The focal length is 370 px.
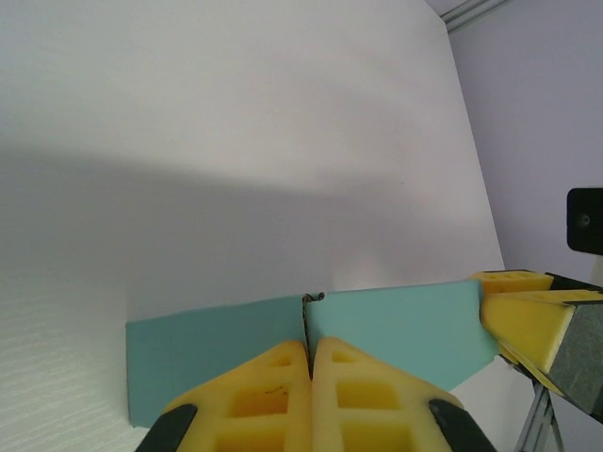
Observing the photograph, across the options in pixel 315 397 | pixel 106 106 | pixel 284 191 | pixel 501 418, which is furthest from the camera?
pixel 501 418

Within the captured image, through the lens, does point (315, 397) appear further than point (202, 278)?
No

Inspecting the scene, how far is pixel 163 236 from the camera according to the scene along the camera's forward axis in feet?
0.580

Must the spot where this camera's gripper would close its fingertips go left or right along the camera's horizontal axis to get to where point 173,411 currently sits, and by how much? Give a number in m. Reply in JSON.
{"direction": "left", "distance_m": 0.023}

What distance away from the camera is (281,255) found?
23.7cm

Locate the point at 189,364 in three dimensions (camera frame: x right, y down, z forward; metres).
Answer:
(-0.039, 0.050, 0.132)

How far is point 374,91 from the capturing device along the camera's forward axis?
39.5 centimetres

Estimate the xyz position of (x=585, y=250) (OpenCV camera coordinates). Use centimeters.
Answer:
(14.2, 1.2, 18.1)

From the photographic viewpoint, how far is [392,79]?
1.448ft

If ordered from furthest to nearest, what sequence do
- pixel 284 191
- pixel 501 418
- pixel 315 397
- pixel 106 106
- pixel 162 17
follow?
pixel 501 418
pixel 284 191
pixel 162 17
pixel 106 106
pixel 315 397

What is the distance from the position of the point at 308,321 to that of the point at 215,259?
0.346 ft

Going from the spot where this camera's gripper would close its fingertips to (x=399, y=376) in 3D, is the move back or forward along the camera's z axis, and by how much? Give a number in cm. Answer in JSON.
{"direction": "back", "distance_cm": 2.2}

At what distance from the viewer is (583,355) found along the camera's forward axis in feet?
0.518

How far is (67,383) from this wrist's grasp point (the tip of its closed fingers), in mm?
100

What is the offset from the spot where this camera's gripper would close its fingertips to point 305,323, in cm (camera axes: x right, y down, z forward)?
(0.0, -0.8, 0.9)

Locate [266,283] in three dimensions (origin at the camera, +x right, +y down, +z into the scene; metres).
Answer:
(-0.019, 0.035, 0.222)

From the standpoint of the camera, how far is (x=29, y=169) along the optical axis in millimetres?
139

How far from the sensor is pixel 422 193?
449mm

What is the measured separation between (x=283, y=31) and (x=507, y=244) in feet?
1.968

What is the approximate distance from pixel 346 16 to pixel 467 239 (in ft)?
1.198

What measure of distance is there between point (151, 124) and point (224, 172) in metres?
0.048

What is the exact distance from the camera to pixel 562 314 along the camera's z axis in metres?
0.157

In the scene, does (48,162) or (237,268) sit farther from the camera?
(237,268)

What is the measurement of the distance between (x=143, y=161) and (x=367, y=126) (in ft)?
0.817

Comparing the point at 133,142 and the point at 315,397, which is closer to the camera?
the point at 315,397

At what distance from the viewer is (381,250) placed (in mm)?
341

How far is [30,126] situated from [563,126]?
0.754 m
